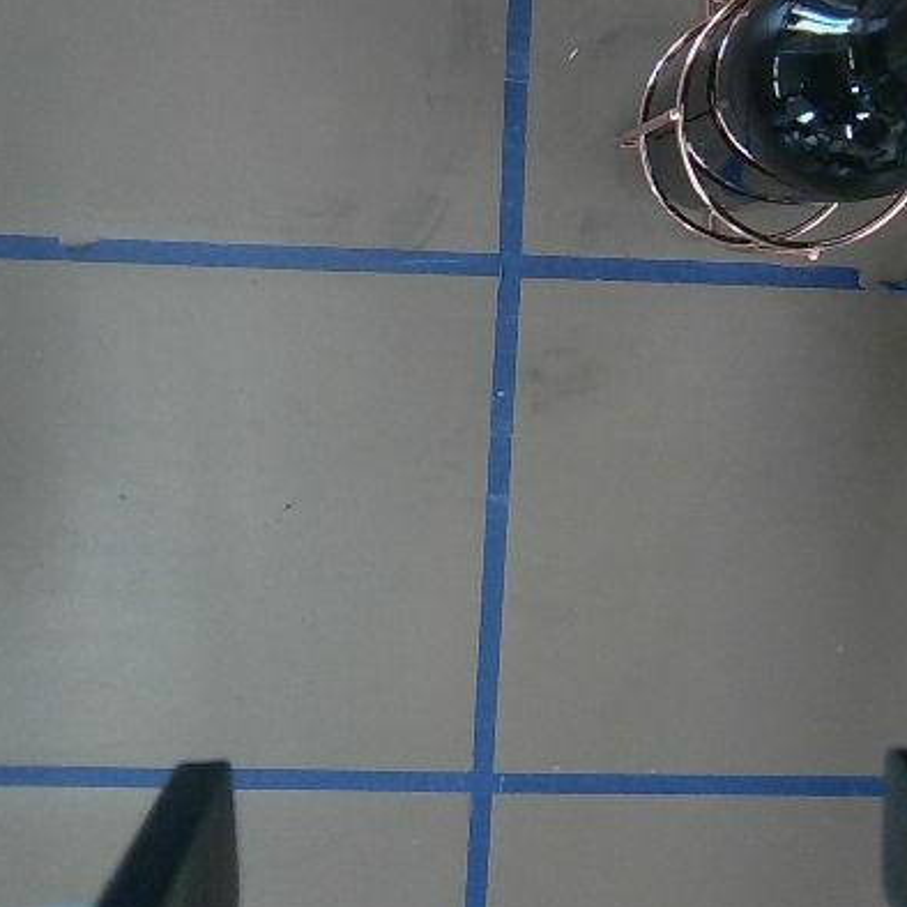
how far left-right is the bottle seen at (859, 70) relative to the hand
[cm]
8.6 to the right
How far should the end effector advance along its axis to be level with the bottle seen at (859, 70), in cm? Digits only.
12.3
In the gripper's own coordinates, how far up or down is the bottle seen at (859, 70) from its approach axis, in cm?
12.9 up
